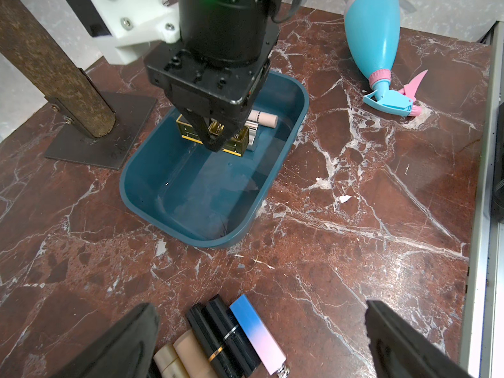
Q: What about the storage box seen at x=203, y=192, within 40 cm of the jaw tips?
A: Yes.
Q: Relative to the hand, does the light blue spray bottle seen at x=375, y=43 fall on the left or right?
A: right
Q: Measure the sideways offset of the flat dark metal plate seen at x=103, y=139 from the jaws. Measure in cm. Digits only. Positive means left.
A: 25.8
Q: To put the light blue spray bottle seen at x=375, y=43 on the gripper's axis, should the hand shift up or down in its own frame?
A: up
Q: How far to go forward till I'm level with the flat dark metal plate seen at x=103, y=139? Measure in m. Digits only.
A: 0.292
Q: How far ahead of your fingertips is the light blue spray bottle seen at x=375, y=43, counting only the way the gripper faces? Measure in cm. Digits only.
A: 34.2
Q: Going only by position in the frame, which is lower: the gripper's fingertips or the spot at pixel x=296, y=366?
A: The spot at pixel x=296, y=366.
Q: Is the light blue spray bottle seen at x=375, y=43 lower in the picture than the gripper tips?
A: No.
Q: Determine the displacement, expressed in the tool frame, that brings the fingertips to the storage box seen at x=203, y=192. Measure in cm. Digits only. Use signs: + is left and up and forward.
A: [8.0, -5.2, 20.8]
